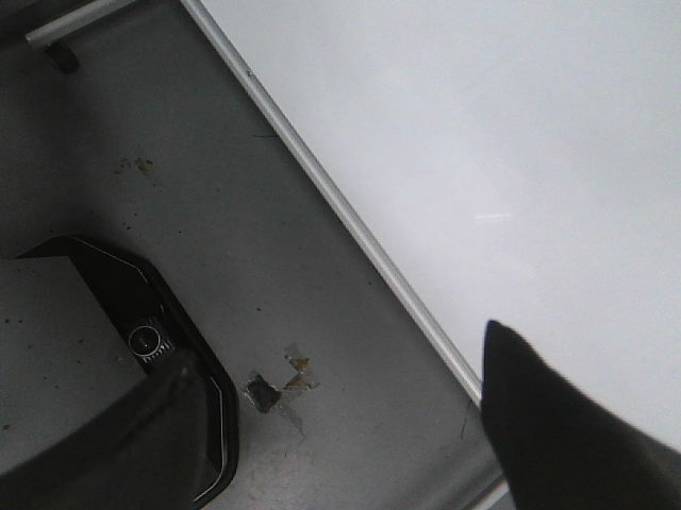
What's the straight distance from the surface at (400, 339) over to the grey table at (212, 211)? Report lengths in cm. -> 47.7 cm
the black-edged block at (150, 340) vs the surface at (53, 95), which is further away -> the surface at (53, 95)
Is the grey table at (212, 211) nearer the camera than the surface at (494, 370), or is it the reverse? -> the surface at (494, 370)
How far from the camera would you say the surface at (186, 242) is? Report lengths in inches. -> 42.5 in
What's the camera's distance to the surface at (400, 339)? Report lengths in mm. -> 1093 mm
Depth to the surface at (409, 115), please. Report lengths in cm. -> 36.1 cm
